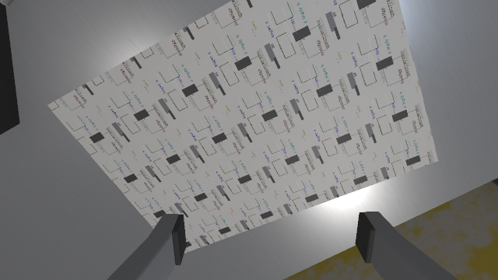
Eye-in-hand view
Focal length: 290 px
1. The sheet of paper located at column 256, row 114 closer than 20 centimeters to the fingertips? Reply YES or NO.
YES
